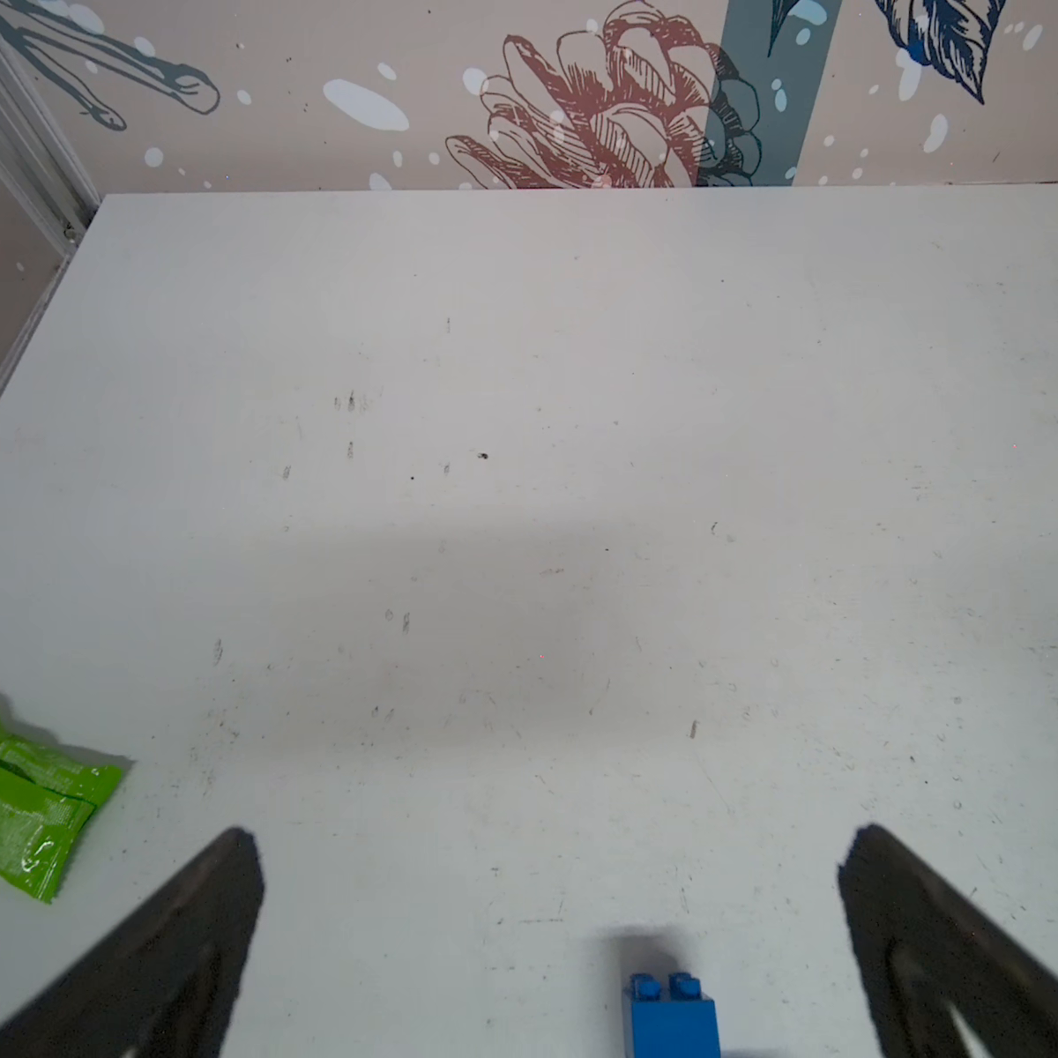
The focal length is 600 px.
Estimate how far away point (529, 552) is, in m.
0.34
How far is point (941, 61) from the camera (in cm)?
46.7
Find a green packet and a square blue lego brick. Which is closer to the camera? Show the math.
Green packet: pixel (1, 795), depth ≈ 26.6 cm
Square blue lego brick: pixel (677, 1023), depth ≈ 21.8 cm
Compare the depths: 21.8 < 26.6
Closer to the camera: square blue lego brick
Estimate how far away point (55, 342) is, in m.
0.42
